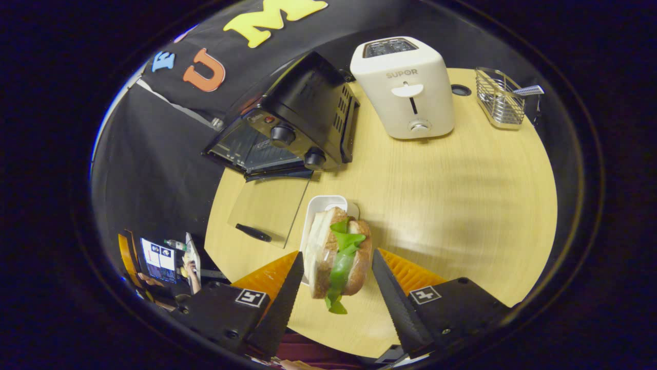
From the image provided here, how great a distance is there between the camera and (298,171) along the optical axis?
34.1cm

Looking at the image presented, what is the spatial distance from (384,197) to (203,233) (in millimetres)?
1299

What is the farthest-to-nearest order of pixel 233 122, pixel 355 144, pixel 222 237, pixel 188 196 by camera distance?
pixel 188 196 > pixel 222 237 > pixel 355 144 > pixel 233 122

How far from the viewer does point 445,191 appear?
19.0 centimetres

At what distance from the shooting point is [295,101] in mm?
187

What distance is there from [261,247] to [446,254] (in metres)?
0.376

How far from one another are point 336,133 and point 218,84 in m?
0.745

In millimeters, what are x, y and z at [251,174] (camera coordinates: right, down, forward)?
(-219, -44, 422)

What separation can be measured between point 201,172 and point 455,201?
53.22 inches

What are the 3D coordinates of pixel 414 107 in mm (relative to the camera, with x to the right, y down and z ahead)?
(113, -125, 176)

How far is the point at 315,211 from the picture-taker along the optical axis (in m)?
0.258

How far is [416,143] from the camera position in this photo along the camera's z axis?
246 millimetres

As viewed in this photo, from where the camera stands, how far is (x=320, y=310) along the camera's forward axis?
208mm

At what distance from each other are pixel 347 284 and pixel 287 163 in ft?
0.979

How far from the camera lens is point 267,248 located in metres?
0.340

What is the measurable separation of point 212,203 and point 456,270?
53.28 inches

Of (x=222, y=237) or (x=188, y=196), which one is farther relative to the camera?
(x=188, y=196)

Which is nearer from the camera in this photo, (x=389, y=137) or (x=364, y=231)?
(x=364, y=231)

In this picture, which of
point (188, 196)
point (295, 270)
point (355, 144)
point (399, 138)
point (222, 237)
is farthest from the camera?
point (188, 196)

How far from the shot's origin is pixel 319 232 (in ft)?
0.476

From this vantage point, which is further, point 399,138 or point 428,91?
point 399,138

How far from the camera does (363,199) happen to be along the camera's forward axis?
0.259 metres

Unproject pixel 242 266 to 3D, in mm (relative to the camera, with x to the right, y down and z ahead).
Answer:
(-244, 245, 366)
